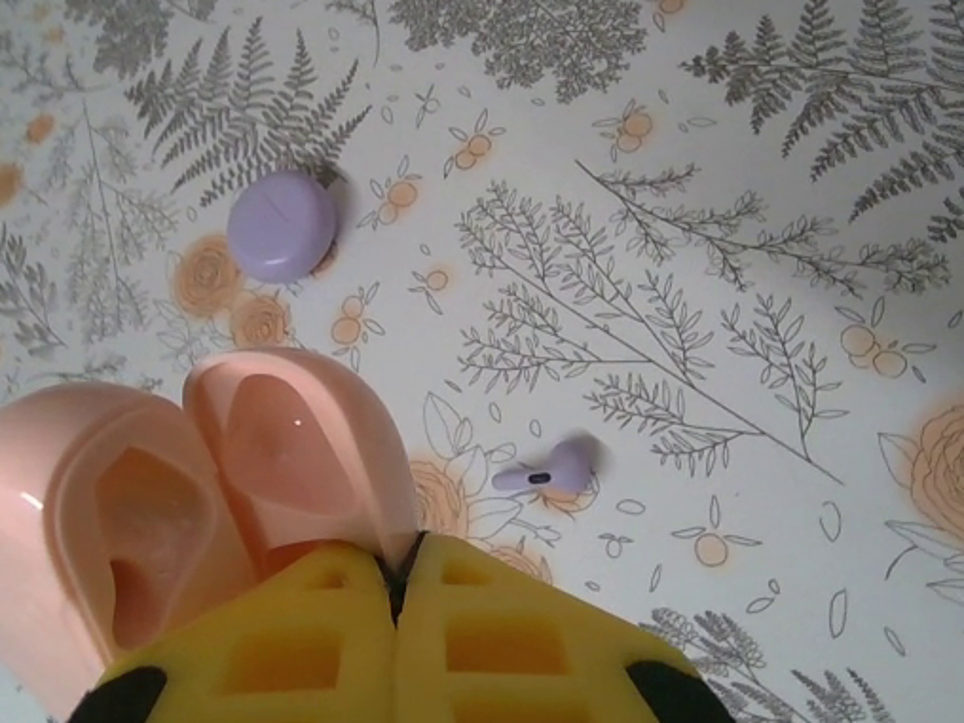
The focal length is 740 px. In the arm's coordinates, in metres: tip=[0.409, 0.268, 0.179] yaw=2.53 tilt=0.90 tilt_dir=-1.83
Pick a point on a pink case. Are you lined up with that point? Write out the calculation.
Pink case: pixel (107, 511)
Where the gripper would land, going straight down: (601, 589)
Error right in the picture ~ -0.015 m
Error up in the picture ~ 0.005 m
Picture right, in the arm's axes = (cos(yaw), sin(yaw)) = (cos(2.53), sin(2.53)) = (-0.819, 0.574)
Picture up, in the arm's axes = (-sin(yaw), cos(yaw)) = (-0.574, -0.819)
Move = error right * picture right + error up * picture up = -0.015 * (-0.819, 0.574) + 0.005 * (-0.574, -0.819) = (0.009, -0.013) m
Goal = tip + move = (0.409, 0.268) + (0.009, -0.013) = (0.418, 0.255) m
Length of the move = sqrt(0.009**2 + (-0.013)**2) = 0.016 m
Lined up (within 0.02 m)? 0.016 < 0.02, so yes
